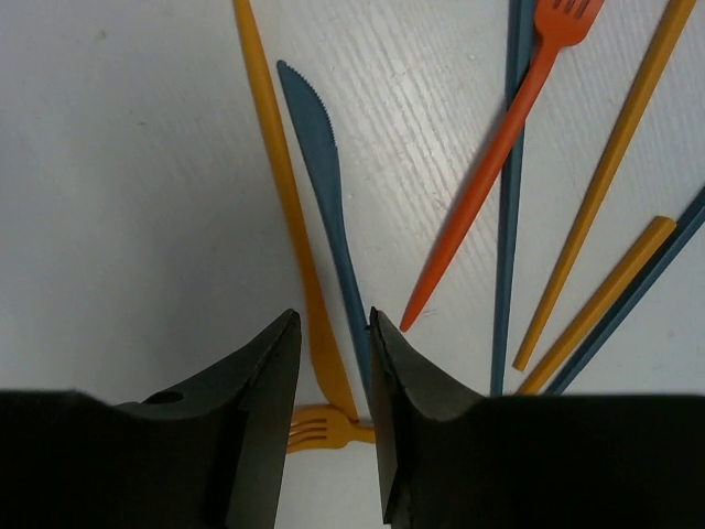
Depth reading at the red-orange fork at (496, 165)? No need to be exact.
7 in.

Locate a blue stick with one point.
(512, 220)

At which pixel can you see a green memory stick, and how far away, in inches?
Green memory stick not found.

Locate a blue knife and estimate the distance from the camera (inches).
(320, 165), 7 in

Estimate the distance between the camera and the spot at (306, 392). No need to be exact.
8 in.

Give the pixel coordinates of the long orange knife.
(284, 187)

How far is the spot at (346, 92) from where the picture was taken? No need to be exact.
7 in.

